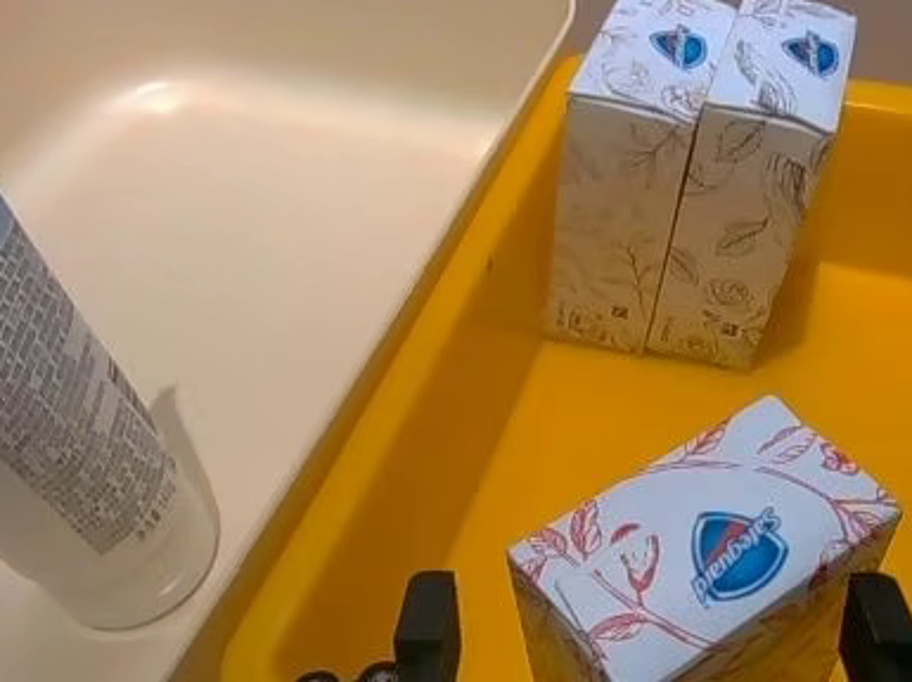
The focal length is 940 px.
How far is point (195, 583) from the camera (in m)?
0.270
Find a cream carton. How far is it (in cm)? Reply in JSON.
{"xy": [768, 121], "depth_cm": 23.8}
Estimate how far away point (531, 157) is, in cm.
28.1
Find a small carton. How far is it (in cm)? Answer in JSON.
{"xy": [683, 595], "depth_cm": 15.4}
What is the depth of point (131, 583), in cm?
24.9
